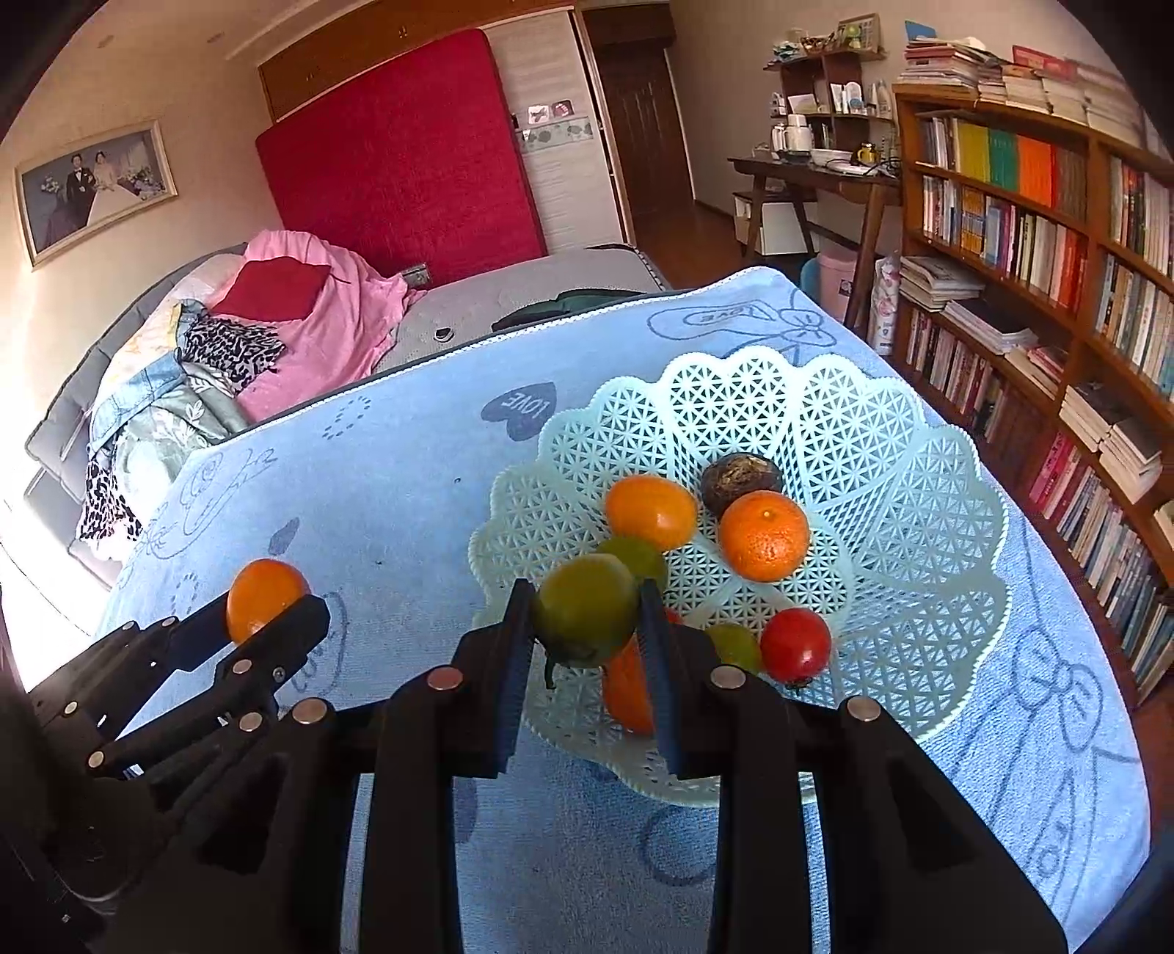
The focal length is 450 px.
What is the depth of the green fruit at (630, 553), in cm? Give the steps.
Real size: about 3.0 cm
Opposite edges: (611, 538), (666, 582)
Size in pixels = sqrt((666 - 611)^2 + (582 - 538)^2) = 70 px
Depth = focal length * real size / size in pixels = 450 * 3.0 / 70 = 19.3 cm
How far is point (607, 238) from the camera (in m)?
2.953
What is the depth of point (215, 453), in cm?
45.7
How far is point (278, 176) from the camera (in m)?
2.085
